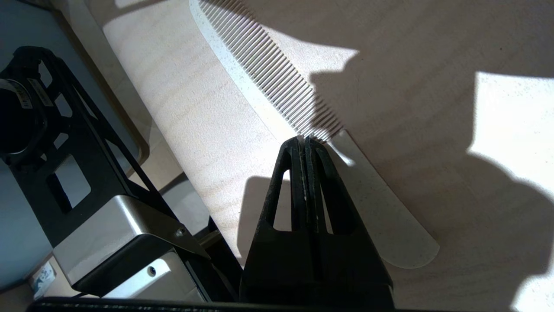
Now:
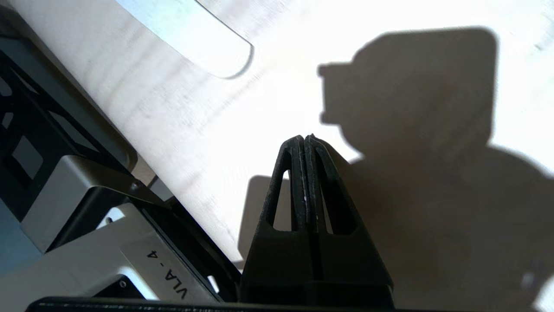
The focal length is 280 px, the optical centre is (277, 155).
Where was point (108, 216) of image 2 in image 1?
[151, 266]
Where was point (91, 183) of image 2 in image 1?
[141, 230]
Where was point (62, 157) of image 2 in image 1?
[114, 197]
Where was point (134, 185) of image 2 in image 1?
[179, 232]
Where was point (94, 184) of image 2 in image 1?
[143, 231]
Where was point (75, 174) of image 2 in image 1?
[124, 216]
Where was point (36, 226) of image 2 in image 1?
[69, 257]
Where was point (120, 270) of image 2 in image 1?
out of view
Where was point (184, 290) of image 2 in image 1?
out of view
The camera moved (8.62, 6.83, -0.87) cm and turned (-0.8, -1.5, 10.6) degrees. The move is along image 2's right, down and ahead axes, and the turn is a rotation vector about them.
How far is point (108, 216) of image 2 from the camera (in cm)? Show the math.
Same point in image 1: (151, 266)
Lens distortion: small
Without the rotation = (151, 266) rotated by (0.8, 1.5, -10.6) degrees = (182, 281)
Shift in x = 182 - 108 = 74 px
Pixels from centre = 182 - 277 = -95 px
Depth = (focal length × move right - pixels from centre × move ahead) / shift = (280 × 8.62 - (-95) × (-0.87)) / 74 = (2413.6 - 82.65) / 74 = 2330.95 / 74 = 31.5 cm
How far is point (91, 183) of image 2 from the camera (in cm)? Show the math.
Same point in image 1: (141, 230)
Lens distortion: small
Without the rotation = (141, 230) rotated by (0.8, 1.5, -10.6) degrees = (166, 248)
Shift in x = 166 - 91 = 75 px
Pixels from centre = 166 - 277 = -111 px
Depth = (focal length × move right - pixels from centre × move ahead) / shift = (280 × 8.62 - (-111) × (-0.87)) / 75 = (2413.6 - 96.57) / 75 = 2317.03 / 75 = 30.9 cm
